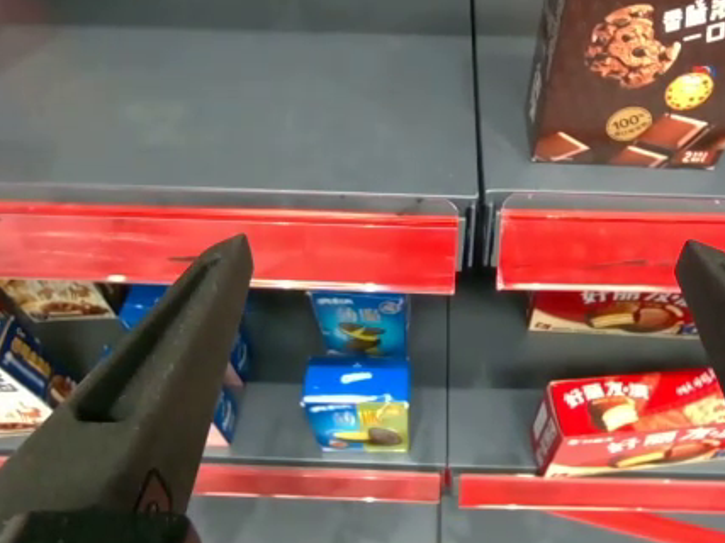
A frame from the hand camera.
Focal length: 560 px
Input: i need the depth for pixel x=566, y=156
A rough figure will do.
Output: 26 cm
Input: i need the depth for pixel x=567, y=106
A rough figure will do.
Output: 24 cm
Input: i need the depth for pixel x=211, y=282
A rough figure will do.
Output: 11 cm
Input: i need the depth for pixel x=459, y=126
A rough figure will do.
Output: 29 cm
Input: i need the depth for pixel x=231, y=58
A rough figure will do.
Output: 35 cm
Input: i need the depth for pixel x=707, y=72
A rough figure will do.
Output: 21 cm
